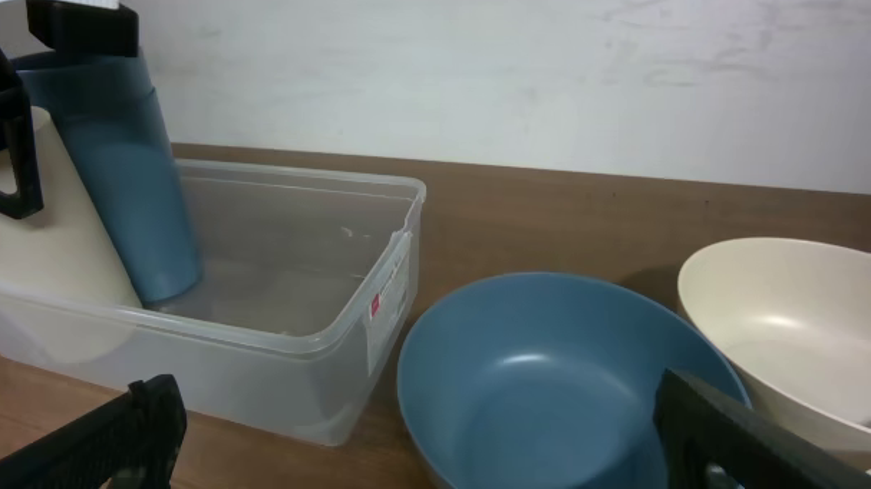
[request] To protect a centred gripper from the blue cup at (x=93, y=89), on which side should a bumper pad go, left or right?
[reply] left
[request] Right or left: which direction should I push the blue cup to widen its gap from the photo's centre line?
[reply] left
